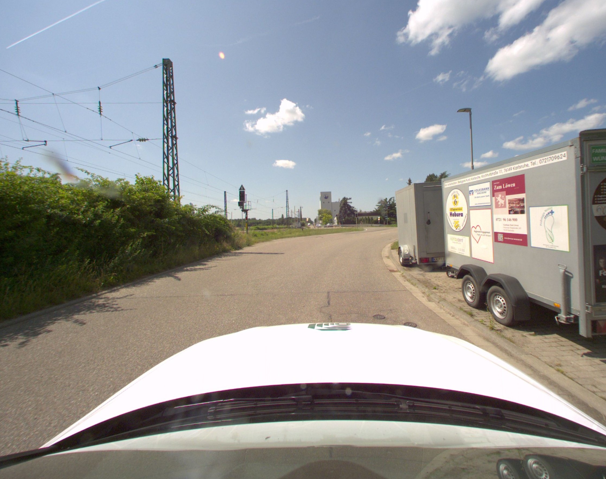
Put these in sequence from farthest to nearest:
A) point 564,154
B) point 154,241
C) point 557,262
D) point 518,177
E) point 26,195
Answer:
point 154,241, point 26,195, point 518,177, point 557,262, point 564,154

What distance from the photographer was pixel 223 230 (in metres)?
15.9

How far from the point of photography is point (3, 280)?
5.05 metres

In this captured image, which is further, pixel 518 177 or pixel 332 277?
pixel 332 277

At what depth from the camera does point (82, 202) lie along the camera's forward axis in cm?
756

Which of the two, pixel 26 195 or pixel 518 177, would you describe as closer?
pixel 518 177

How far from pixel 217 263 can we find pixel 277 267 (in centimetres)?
261

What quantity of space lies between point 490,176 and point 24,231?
356 inches

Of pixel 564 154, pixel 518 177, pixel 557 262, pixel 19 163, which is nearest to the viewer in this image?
pixel 564 154

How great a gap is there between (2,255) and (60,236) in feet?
3.67

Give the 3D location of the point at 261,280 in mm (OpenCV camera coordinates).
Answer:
(-1052, 1061, 7071)

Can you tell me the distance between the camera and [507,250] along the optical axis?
3.60 metres

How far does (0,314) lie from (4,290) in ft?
1.71

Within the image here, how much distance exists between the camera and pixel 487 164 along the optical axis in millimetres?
3870

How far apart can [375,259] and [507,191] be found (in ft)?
23.2

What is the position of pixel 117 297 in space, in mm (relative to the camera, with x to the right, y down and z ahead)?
(-3785, 1172, 5852)

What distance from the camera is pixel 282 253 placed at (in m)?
13.3

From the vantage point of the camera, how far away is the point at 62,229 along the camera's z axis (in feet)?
21.5

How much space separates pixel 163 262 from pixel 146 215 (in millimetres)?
2067

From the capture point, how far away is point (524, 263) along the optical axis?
10.9 ft

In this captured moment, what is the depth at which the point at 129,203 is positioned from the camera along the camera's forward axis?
875cm

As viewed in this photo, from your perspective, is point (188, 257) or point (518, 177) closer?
point (518, 177)

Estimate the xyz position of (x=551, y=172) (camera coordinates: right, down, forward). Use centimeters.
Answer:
(289, -77, 275)
